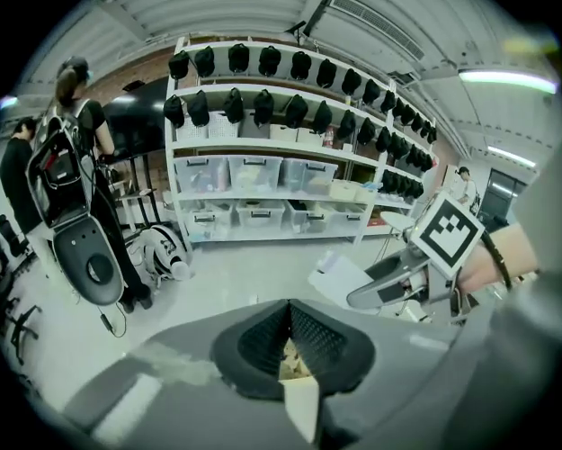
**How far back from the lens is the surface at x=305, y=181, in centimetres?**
110.7 centimetres

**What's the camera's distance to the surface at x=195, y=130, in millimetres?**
796 millimetres

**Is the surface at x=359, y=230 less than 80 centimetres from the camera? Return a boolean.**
false

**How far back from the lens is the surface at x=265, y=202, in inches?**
53.4 inches

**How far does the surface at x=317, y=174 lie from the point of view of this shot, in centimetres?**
107.6 centimetres

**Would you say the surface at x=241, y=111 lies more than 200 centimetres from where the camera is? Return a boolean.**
false

